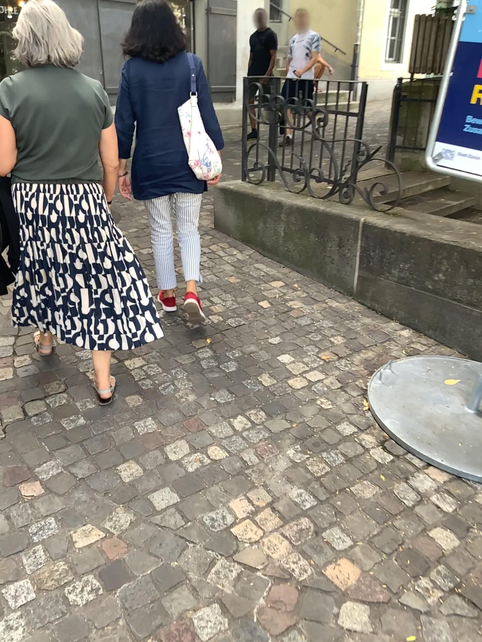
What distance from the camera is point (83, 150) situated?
2188 millimetres

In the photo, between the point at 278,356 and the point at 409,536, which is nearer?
the point at 409,536

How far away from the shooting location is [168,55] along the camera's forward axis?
264 cm

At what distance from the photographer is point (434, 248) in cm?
302

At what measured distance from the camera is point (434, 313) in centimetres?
313

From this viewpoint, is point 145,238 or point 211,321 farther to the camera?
point 145,238

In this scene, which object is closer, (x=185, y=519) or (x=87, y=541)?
(x=87, y=541)

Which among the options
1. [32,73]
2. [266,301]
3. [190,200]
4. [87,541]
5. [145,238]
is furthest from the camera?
[145,238]

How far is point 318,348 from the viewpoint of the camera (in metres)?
2.98

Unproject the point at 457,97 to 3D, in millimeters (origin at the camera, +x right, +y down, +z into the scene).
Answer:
(890, -888, 2193)

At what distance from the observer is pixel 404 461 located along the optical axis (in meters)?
2.19

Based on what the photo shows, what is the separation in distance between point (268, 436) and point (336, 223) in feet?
5.83

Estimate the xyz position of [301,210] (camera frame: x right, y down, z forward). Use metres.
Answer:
(0.44, -0.74, 3.82)

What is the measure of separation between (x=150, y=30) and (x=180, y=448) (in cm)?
199

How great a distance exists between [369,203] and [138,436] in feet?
7.20

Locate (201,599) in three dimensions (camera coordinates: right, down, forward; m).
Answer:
(-0.12, 0.85, 1.60)

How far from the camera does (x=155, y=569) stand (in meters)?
1.68

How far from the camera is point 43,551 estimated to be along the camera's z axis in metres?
1.71

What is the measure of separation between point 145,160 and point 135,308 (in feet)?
3.06

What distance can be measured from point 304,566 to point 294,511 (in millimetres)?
229

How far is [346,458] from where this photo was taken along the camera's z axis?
2.19 metres

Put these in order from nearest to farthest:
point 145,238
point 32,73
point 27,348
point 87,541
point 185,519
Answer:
point 87,541 → point 185,519 → point 32,73 → point 27,348 → point 145,238

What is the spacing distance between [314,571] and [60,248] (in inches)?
62.5
